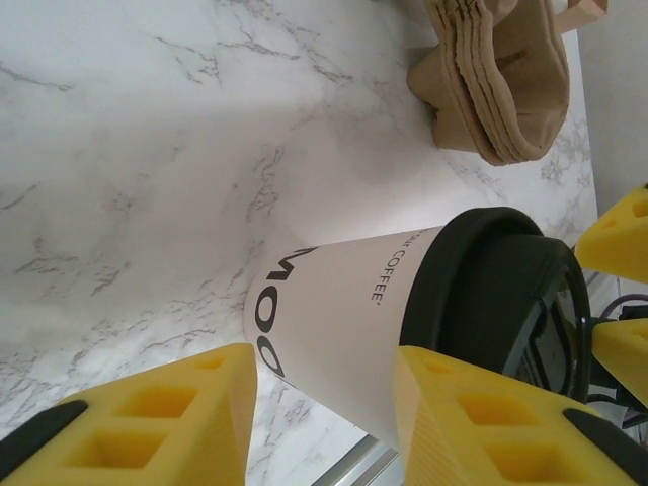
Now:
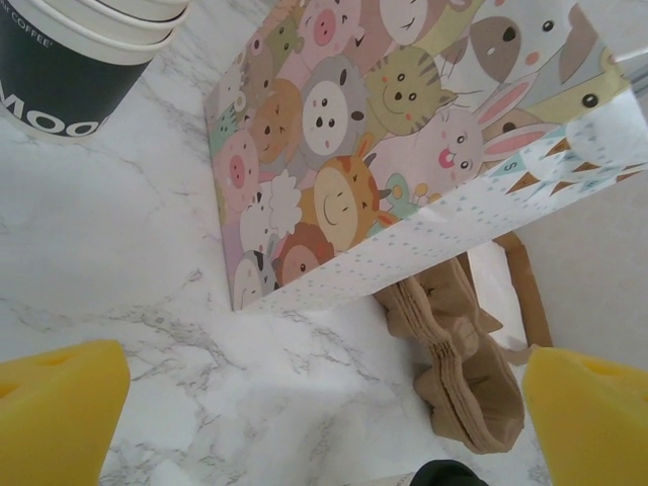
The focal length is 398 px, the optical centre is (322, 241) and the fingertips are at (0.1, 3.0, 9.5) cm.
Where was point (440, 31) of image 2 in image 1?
out of view
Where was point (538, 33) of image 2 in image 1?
out of view
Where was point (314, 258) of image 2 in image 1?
out of view
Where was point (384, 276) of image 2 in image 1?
out of view
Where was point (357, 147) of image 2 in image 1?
out of view
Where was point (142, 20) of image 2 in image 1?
out of view
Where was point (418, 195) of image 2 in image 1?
out of view
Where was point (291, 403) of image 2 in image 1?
[191, 140]
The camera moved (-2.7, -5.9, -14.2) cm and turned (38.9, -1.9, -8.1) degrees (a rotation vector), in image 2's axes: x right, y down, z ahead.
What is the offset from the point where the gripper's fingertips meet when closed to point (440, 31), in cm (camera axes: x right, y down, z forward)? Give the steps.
Same point in image 1: out of view, so can't triangulate
Estimated depth ≈ 19.7 cm
Right of the camera = (x − centre x) × depth ÷ focal length = (440 − 322) × 19.7 ÷ 398 = 5.8 cm
Down from the camera = (y − centre y) × depth ÷ focal length = (31 − 241) × 19.7 ÷ 398 = -10.4 cm
Offset = (right, down, depth) − fingertips = (5.8, -10.4, 19.7) − (0.1, 3.0, 9.5) = (5.7, -13.4, 10.2) cm
Between the fingers? no
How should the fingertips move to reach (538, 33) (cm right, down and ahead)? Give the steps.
Same point in image 1: out of view, so can't triangulate
Estimated depth ≈ 16.2 cm
Right of the camera ≈ 8.9 cm
Down from the camera ≈ -8.6 cm
Offset = (right, down, depth) − fingertips = (8.9, -8.6, 16.2) − (0.1, 3.0, 9.5) = (8.8, -11.6, 6.7) cm
Between the fingers? no
